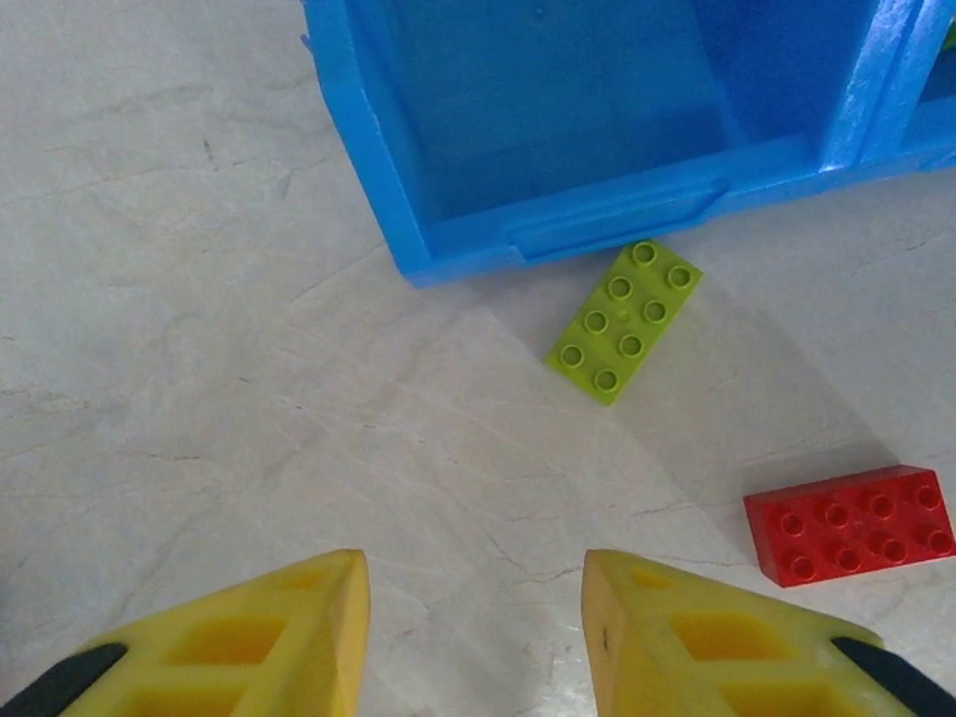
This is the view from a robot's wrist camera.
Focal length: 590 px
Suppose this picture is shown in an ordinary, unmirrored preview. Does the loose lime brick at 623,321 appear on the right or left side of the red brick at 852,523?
Left.

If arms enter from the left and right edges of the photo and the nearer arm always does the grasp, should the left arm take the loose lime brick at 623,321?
No.

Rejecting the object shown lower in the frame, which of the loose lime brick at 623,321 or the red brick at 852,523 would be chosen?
The loose lime brick.

